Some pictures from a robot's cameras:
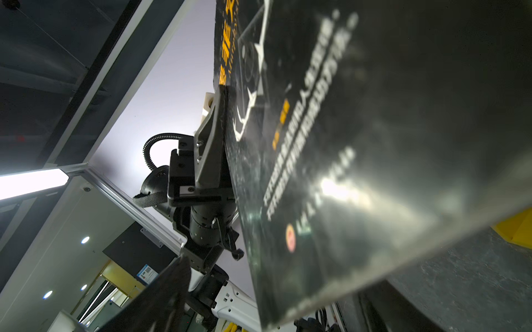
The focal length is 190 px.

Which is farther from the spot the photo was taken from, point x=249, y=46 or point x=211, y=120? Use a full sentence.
Of point x=249, y=46 and point x=211, y=120, the more remote from the camera is point x=211, y=120.

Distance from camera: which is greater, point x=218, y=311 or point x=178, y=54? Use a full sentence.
Comparing how far point x=218, y=311 and point x=178, y=54 are from the camera, the farther is point x=178, y=54.

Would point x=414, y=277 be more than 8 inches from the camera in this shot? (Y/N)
Y

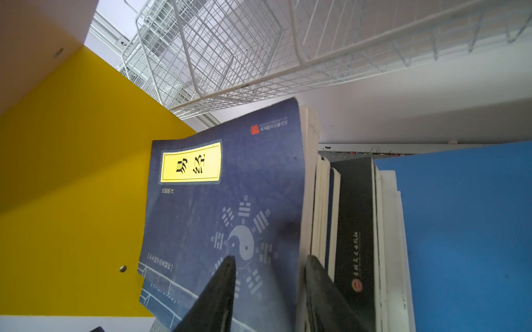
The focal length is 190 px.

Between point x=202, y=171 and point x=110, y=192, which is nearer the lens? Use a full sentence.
Comparing how far point x=110, y=192 and point x=202, y=171 are from the camera, the nearer is point x=202, y=171.

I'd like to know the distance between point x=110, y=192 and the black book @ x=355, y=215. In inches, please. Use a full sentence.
The actual distance between point x=110, y=192 and the black book @ x=355, y=215 is close to 8.8 inches.

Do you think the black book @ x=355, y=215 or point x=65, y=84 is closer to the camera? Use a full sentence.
Between point x=65, y=84 and the black book @ x=355, y=215, the nearer to the camera turns out to be the black book @ x=355, y=215.

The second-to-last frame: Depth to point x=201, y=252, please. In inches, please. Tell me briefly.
Looking through the camera, point x=201, y=252 is about 10.5 inches away.

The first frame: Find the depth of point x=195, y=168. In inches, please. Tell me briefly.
The depth of point x=195, y=168 is 7.0 inches.

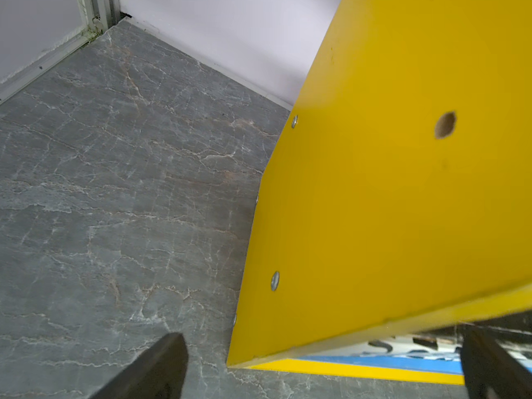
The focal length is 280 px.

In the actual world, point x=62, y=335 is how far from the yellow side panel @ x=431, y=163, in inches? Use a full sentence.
The segment joining point x=62, y=335 and the yellow side panel @ x=431, y=163 has a length of 11.6 inches.

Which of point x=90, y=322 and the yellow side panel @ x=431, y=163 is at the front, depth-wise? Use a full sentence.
In the depth comparison of point x=90, y=322 and the yellow side panel @ x=431, y=163, the closer one is the yellow side panel @ x=431, y=163.

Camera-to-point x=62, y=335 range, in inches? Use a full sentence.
From where the picture was taken, point x=62, y=335 is about 10.0 inches away.

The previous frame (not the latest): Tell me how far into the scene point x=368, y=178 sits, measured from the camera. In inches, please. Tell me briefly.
The camera's distance to point x=368, y=178 comes out to 5.3 inches.

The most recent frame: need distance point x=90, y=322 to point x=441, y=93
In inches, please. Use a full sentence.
The segment joining point x=90, y=322 and point x=441, y=93 has a length of 11.7 inches.

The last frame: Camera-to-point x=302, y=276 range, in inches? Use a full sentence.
Relative to the camera, point x=302, y=276 sits at a depth of 5.0 inches.

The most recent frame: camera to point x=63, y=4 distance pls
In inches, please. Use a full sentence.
From where the picture was taken, point x=63, y=4 is about 16.2 inches away.

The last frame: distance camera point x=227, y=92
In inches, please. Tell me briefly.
Measured from the camera, point x=227, y=92 is 16.7 inches away.

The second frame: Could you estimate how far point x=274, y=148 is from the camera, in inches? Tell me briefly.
The depth of point x=274, y=148 is 4.1 inches.

